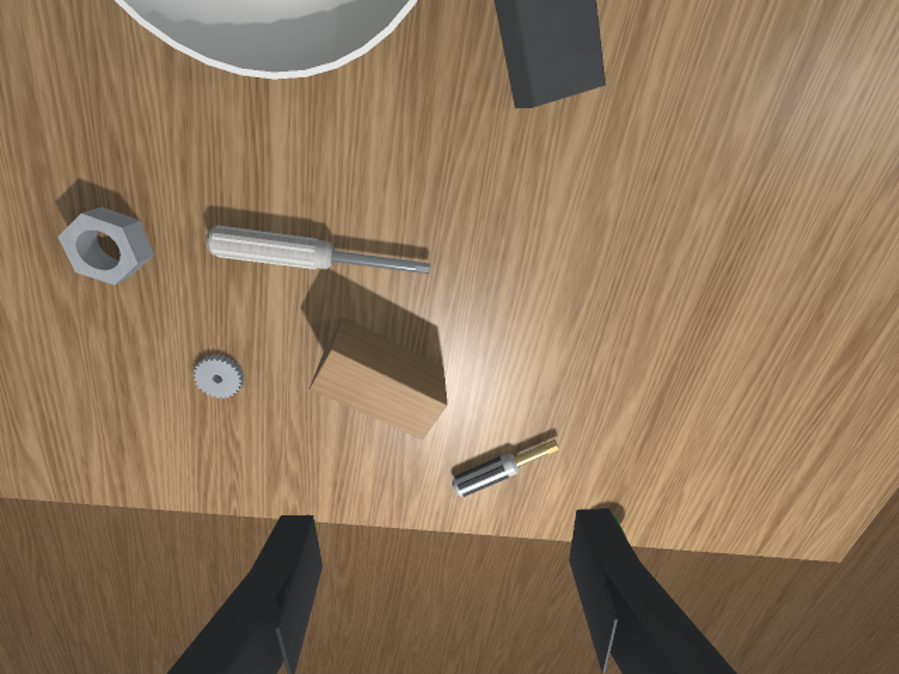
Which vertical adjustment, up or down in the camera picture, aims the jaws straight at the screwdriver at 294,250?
up
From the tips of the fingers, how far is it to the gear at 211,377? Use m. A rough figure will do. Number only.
0.27
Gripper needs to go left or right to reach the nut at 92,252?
left
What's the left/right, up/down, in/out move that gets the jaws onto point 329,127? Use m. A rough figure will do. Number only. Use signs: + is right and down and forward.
[-0.07, -0.10, 0.21]
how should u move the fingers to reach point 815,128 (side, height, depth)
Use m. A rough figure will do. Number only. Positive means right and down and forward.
[0.24, -0.09, 0.23]
